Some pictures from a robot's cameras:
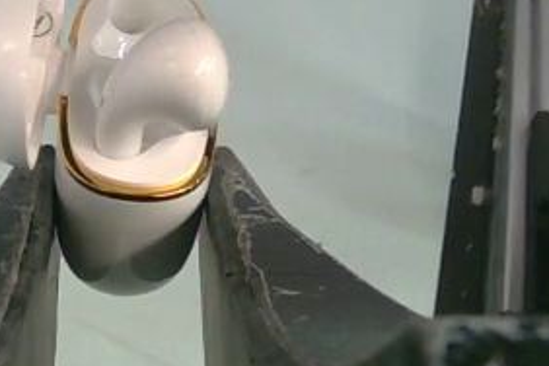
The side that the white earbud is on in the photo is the left.
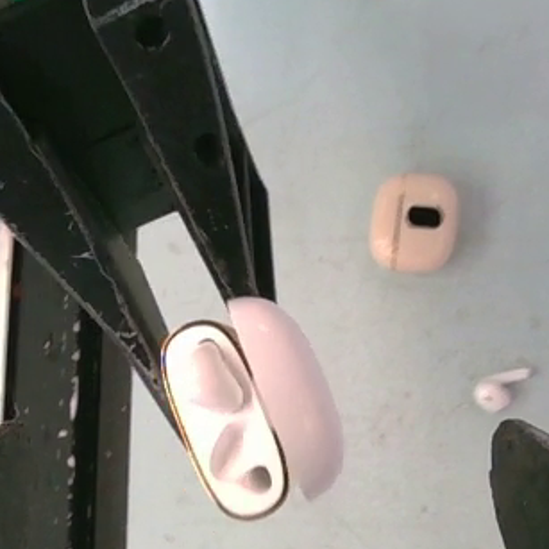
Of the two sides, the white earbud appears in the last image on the right.
